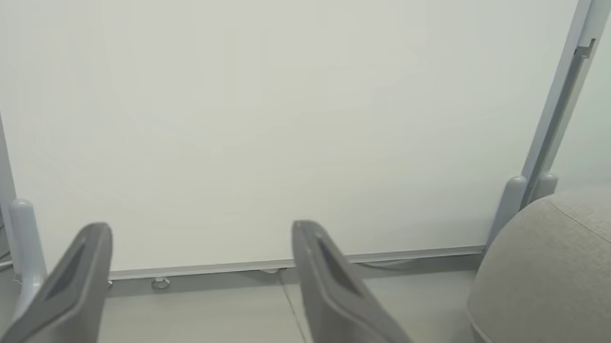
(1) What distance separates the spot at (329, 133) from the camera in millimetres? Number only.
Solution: 845
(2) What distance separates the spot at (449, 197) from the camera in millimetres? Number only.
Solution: 1002
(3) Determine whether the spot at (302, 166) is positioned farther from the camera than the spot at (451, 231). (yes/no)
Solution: No
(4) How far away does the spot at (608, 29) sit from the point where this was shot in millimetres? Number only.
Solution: 945
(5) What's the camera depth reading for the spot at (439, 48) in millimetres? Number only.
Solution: 846
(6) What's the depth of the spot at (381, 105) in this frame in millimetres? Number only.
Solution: 855
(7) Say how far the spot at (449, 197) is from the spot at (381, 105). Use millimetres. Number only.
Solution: 277
